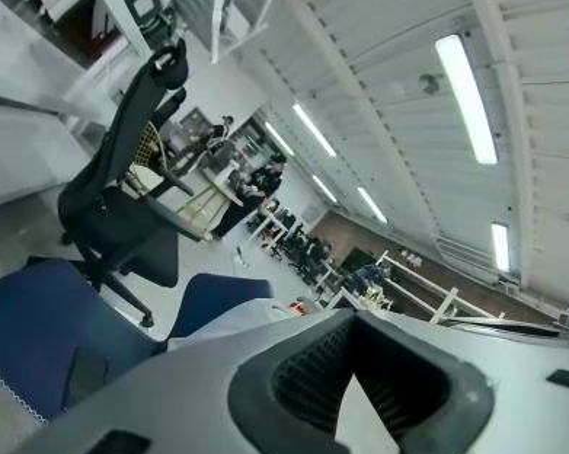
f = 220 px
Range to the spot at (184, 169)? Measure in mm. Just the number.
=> 4369
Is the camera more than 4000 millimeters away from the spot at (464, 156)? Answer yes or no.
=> no
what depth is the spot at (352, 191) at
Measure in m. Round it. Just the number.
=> 4.99
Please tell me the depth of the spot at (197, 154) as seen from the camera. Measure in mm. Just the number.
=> 4248
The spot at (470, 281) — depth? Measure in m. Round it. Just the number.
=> 3.29
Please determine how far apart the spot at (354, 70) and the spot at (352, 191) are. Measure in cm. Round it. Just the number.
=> 302
